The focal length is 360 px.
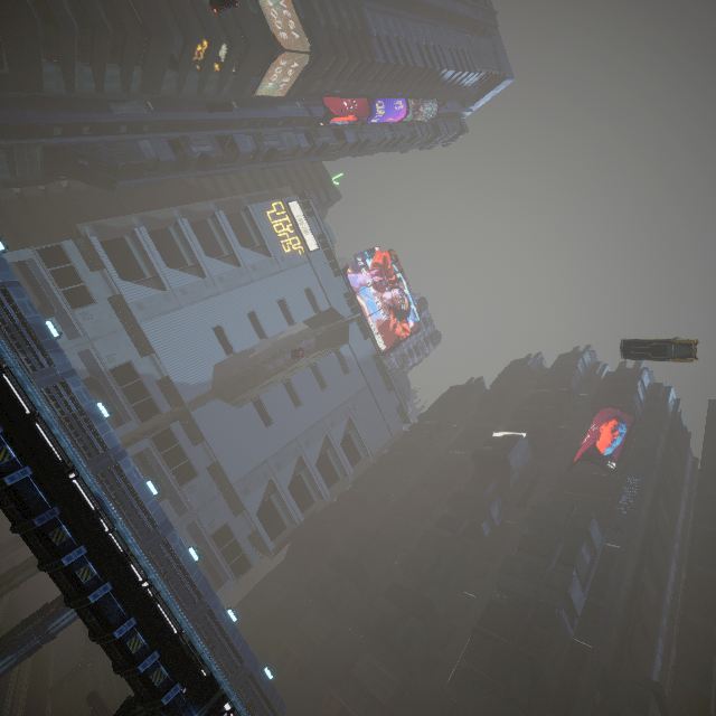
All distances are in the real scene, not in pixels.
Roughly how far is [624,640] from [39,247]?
244ft

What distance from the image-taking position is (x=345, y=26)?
181 ft

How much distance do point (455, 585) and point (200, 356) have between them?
44506mm

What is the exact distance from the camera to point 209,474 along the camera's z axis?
50062mm

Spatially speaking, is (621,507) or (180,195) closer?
(621,507)

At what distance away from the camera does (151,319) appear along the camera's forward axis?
48.1 metres

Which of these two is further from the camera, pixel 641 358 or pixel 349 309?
pixel 349 309

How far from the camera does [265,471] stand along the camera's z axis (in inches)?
2165

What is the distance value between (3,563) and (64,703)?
19470mm

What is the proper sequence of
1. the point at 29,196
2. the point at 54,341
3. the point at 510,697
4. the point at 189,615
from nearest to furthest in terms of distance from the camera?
the point at 54,341
the point at 189,615
the point at 510,697
the point at 29,196

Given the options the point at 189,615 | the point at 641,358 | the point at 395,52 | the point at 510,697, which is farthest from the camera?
the point at 395,52

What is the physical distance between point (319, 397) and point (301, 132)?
152 feet

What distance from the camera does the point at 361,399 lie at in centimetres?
6869

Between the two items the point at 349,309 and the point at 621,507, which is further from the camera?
the point at 349,309

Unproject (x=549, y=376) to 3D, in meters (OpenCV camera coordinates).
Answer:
(40.76, 3.92, 76.06)

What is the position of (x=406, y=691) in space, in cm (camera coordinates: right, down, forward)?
(481, 3303, 3541)

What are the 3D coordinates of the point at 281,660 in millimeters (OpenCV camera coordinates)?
(-9352, 36930, 43688)

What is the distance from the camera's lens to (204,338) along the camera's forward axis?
171 feet

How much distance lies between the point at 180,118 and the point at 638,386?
7823cm

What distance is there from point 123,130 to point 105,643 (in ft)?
176

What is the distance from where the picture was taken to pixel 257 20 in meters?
45.8

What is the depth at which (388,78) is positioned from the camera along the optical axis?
215 ft

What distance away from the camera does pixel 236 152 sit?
180 ft
